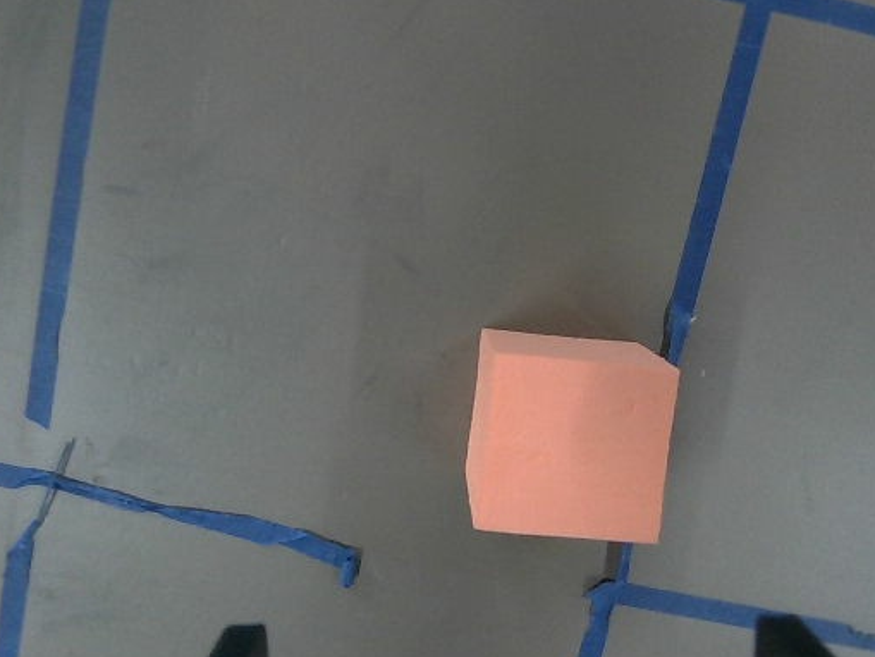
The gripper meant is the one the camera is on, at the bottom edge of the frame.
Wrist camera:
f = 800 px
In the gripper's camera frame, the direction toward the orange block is up.
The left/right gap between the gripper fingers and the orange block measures 0.027 m to the right.
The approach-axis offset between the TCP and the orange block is 0.100 m.
